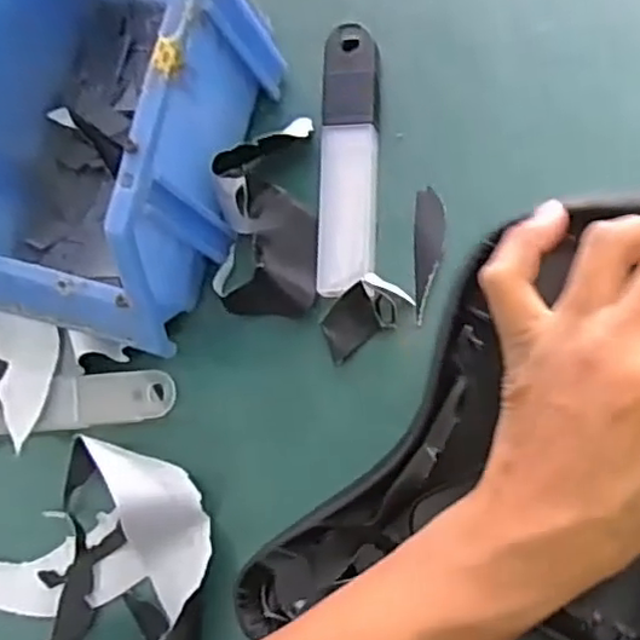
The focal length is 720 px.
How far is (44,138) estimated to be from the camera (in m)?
0.43

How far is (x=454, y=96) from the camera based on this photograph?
0.36m

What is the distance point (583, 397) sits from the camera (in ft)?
0.68

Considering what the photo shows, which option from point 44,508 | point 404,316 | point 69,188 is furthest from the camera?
point 69,188

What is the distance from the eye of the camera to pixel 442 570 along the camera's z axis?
0.722ft

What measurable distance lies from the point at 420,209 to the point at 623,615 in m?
0.21

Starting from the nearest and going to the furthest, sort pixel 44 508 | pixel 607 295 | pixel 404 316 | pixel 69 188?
pixel 607 295
pixel 404 316
pixel 44 508
pixel 69 188

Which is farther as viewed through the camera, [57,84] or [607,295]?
[57,84]

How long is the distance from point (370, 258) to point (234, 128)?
9.1 cm

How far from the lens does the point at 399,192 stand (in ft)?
1.17

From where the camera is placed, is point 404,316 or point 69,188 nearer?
point 404,316

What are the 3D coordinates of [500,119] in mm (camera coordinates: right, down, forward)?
(89, -94, 352)

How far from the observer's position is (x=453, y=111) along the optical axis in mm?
361

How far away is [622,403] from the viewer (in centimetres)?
19.7

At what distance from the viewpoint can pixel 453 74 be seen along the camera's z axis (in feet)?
1.20

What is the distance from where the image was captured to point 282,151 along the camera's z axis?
37.9 cm

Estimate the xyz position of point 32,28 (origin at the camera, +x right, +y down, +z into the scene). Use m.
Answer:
(-0.126, -0.132, 0.415)

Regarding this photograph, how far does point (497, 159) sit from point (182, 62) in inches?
5.43

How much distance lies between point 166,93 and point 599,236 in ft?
0.61

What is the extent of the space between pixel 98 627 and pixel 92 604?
11 mm

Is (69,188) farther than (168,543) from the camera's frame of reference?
Yes

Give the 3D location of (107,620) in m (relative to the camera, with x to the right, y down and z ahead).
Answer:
(-0.097, 0.145, 0.358)

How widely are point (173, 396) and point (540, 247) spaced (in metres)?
0.20
